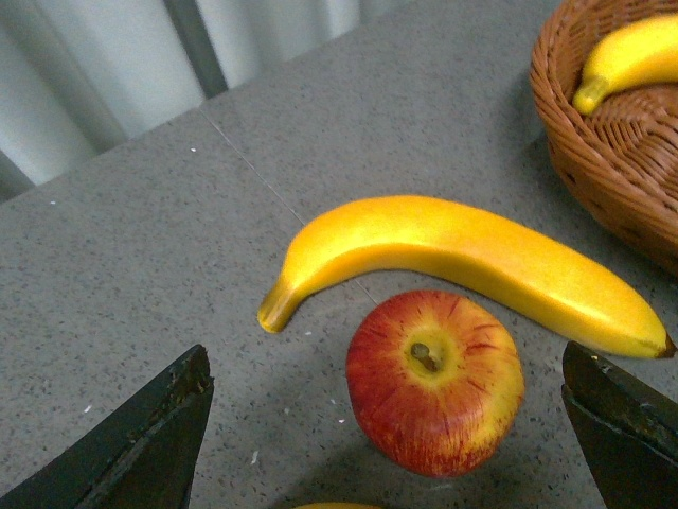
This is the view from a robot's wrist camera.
<question>Tell me the distance between the point at 162,304 and the red apple at pixel 434,380. Use a full sentence.</question>
<answer>The vector from the point at 162,304 to the red apple at pixel 434,380 has a length of 0.174 m.</answer>
<question>Along the viewing direction, how far away is the red apple at pixel 434,380? Use a full sentence.</question>
<answer>The camera sees the red apple at pixel 434,380 at a depth of 0.149 m.</answer>
<question>distance from camera to the point at 162,304? Use a full sentence.</question>
<answer>Along the camera's viewing axis, the point at 162,304 is 0.252 m out.</answer>
